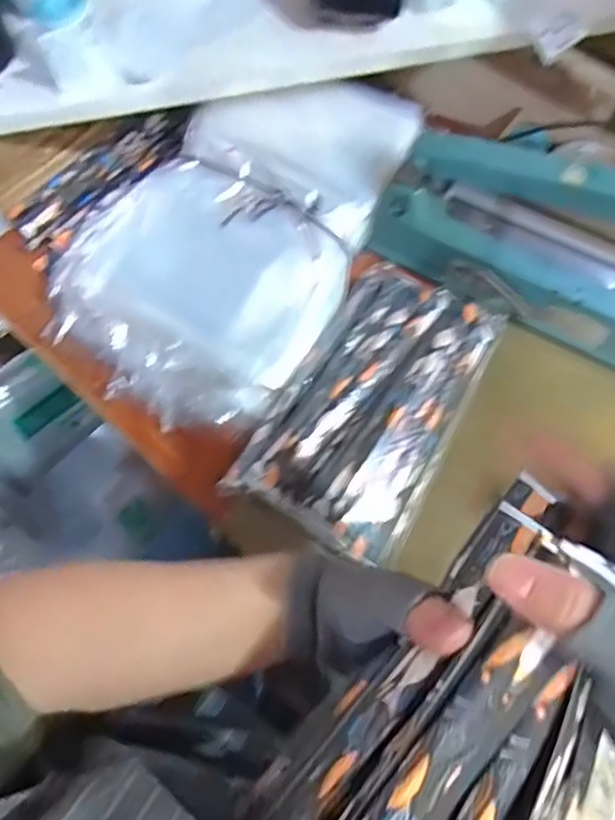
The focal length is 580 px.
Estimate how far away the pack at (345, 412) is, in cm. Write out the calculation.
Edges: (450, 290), (308, 538)
Actual span ≈ 24.4 cm
Span in pixels = √((450 - 308)² + (538 - 290)²) = 286 px
Distance from the camera = focal length · actual span / span in pixels = 580 · 24.4 / 286 = 49.5 cm
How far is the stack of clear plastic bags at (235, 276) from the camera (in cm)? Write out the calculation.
Edges: (412, 102), (164, 425)
Actual span ≈ 39.0 cm
Span in pixels = √((412 - 164)² + (425 - 102)²) = 407 px
Distance from the camera = focal length · actual span / span in pixels = 580 · 39.0 / 407 = 55.6 cm
